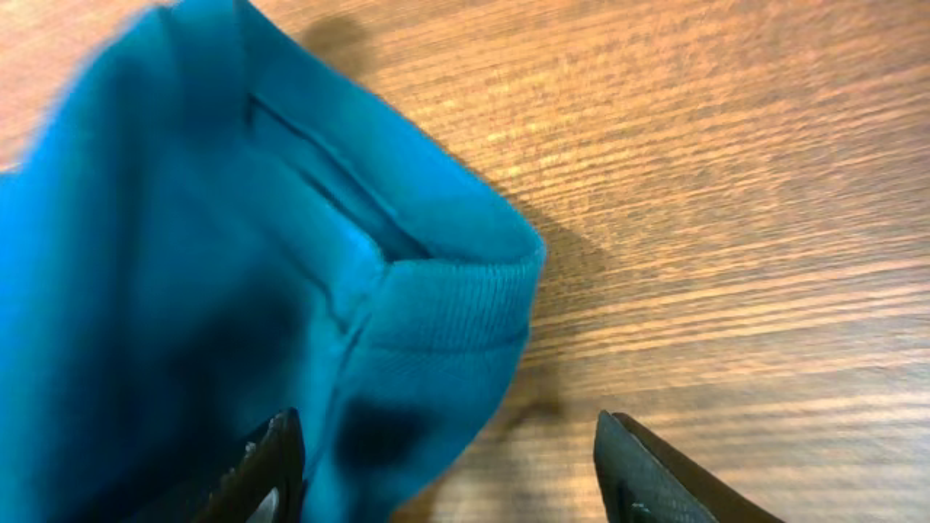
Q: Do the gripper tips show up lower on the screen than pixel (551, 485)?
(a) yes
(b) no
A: b
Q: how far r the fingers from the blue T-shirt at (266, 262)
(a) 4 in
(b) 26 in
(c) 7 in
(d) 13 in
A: a
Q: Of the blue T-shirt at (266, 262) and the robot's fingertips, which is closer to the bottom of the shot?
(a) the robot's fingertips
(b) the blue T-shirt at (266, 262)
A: a
